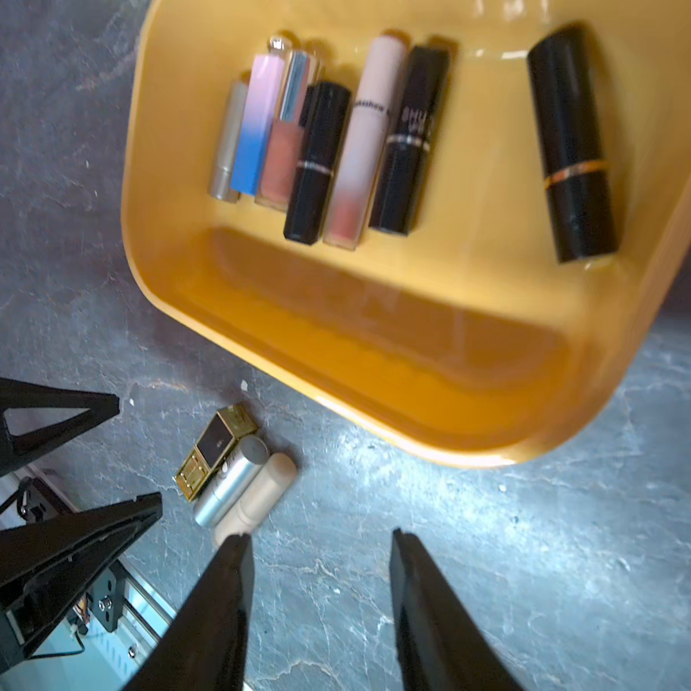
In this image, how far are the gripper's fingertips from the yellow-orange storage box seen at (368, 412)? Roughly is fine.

Something like 6 cm.

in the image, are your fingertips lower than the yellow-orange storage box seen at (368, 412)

Yes.

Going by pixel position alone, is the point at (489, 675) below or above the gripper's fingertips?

In the image, the point at (489, 675) is below the gripper's fingertips.

